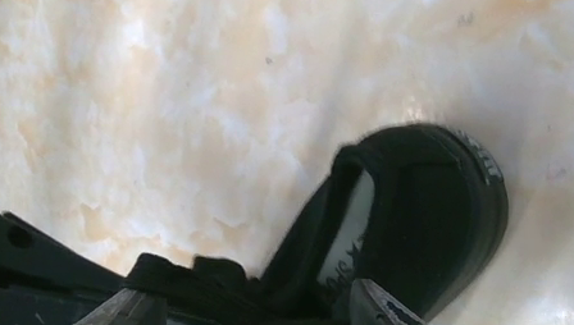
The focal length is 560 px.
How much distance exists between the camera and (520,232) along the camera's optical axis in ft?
0.663

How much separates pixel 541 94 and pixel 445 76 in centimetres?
3.7

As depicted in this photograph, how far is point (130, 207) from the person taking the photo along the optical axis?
0.369 m

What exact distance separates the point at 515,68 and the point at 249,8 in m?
0.141

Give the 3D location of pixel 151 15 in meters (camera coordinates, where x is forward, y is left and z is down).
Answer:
(0.347, 0.083, -0.089)

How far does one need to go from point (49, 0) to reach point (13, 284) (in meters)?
0.316

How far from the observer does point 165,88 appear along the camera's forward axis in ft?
1.114

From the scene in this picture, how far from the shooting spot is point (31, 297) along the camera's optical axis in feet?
0.591

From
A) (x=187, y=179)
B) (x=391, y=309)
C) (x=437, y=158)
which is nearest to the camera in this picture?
(x=391, y=309)

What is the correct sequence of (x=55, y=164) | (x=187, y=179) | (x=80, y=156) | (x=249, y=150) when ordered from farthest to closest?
(x=55, y=164) > (x=80, y=156) > (x=187, y=179) > (x=249, y=150)

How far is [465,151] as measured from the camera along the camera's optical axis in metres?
0.188

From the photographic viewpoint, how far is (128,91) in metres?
0.366

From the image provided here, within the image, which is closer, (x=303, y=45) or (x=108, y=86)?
(x=303, y=45)

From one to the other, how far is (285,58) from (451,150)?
12.0 cm

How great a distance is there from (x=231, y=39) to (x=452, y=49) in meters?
0.125

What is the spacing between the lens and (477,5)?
0.698 feet

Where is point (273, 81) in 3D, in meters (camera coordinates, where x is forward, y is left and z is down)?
(0.281, 0.007, -0.040)

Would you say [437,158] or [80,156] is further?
[80,156]

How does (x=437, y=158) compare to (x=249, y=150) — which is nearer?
(x=437, y=158)

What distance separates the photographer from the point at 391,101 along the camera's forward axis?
9.34 inches

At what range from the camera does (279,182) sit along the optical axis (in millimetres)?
279

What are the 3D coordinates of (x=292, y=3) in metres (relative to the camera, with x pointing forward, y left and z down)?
(0.272, -0.002, -0.075)

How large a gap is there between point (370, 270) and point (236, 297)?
50 mm
